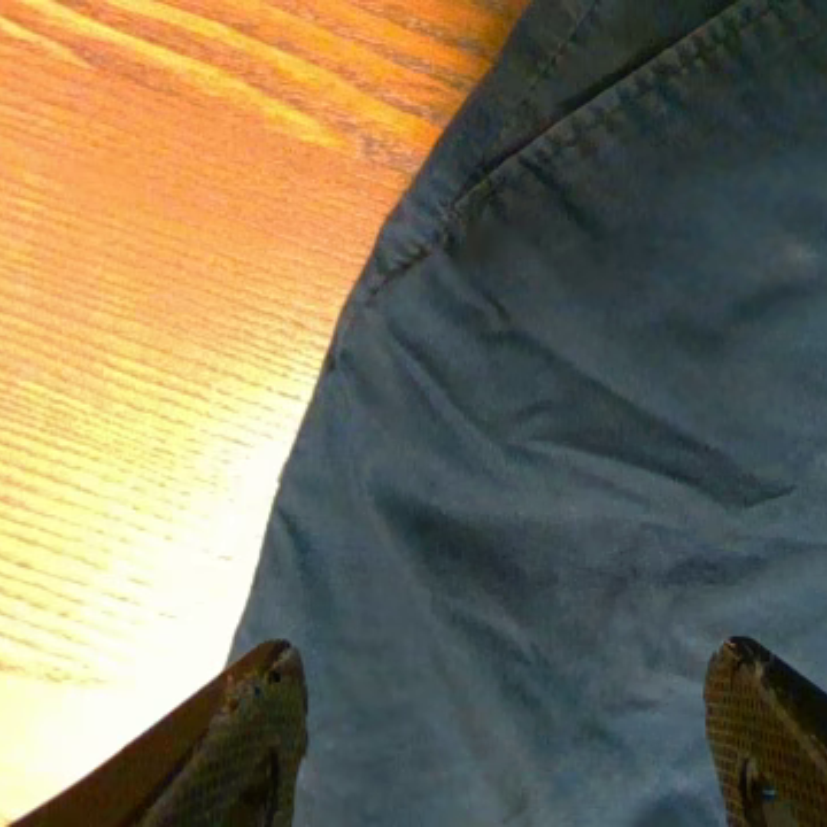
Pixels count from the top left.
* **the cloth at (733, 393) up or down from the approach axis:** down
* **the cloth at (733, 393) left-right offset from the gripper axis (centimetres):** right: 6.9
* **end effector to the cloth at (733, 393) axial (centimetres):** 13.6
